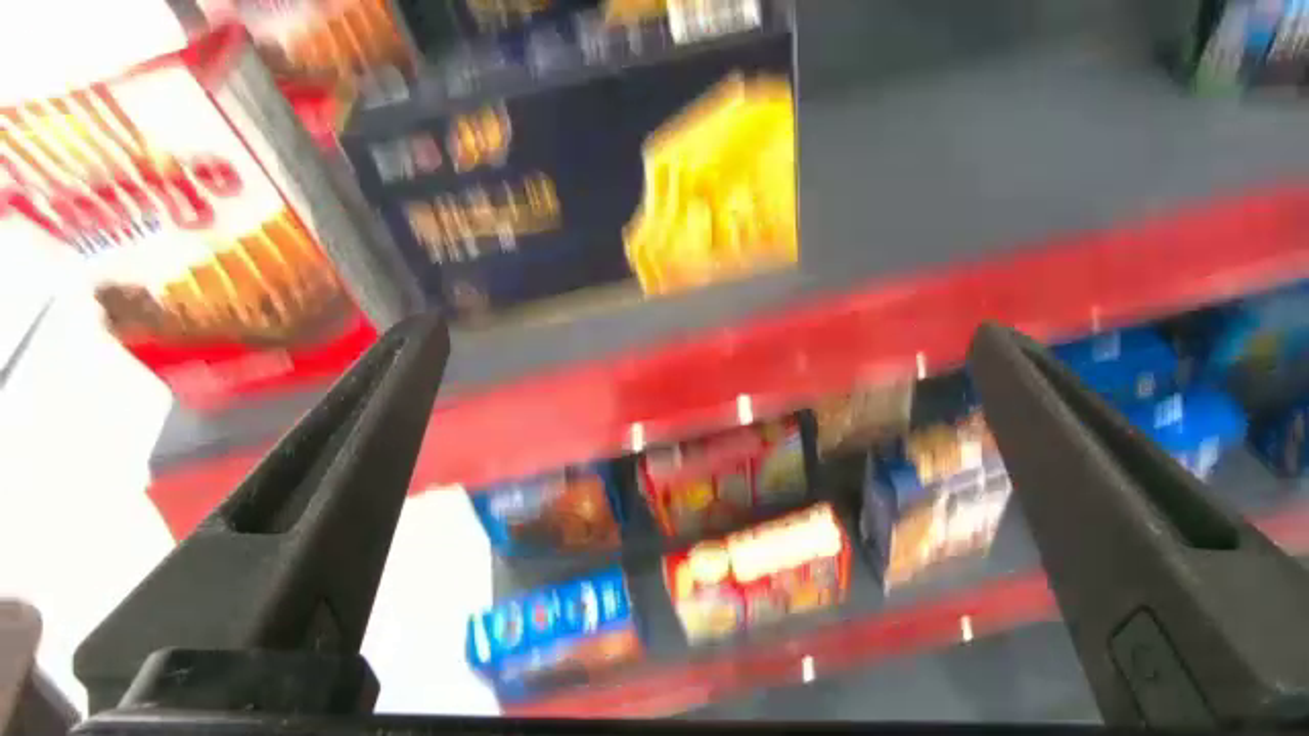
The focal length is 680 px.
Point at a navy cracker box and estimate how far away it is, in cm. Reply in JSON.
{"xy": [575, 164], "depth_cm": 23.9}
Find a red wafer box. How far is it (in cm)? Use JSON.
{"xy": [166, 180], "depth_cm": 21.6}
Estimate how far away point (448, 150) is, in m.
0.229
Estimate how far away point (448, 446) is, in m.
0.288
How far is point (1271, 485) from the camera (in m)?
0.547
